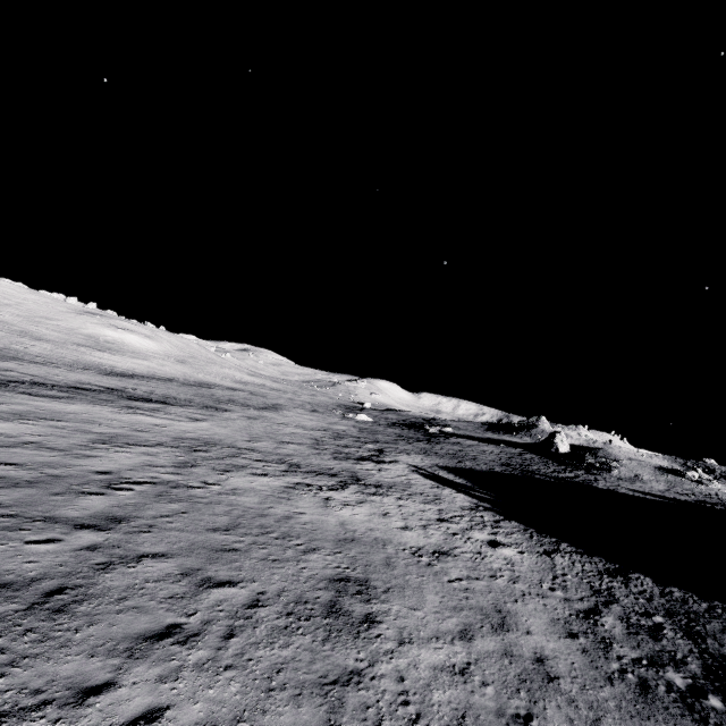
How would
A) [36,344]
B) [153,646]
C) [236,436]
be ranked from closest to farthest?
[153,646] → [236,436] → [36,344]

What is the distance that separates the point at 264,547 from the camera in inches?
509

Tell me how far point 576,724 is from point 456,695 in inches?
114

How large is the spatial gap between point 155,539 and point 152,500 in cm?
310

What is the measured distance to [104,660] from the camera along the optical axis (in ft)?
23.0

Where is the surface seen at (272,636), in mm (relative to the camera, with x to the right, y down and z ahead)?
(-2176, 6609, 8758)

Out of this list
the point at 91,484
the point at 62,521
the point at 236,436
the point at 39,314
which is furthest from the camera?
the point at 39,314

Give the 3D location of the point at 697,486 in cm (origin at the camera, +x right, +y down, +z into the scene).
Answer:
(4118, 1517, 4475)

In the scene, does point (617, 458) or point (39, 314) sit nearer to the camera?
point (617, 458)

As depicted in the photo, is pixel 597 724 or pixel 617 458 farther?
pixel 617 458

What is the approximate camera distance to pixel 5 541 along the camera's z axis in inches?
380

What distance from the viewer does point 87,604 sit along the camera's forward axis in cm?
829

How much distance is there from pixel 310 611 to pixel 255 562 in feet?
8.97

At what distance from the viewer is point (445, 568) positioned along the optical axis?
1498cm

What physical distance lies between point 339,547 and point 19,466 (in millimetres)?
12921

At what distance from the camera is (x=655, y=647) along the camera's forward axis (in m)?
12.6

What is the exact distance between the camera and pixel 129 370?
55281 mm

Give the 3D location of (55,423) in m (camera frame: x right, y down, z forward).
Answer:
(-17.51, 3.45, 20.64)

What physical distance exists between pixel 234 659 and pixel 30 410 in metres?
22.7

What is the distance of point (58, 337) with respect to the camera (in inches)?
2426

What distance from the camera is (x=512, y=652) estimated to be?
10539 mm

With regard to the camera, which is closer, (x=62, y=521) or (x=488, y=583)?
(x=62, y=521)

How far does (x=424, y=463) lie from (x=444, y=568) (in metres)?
24.1
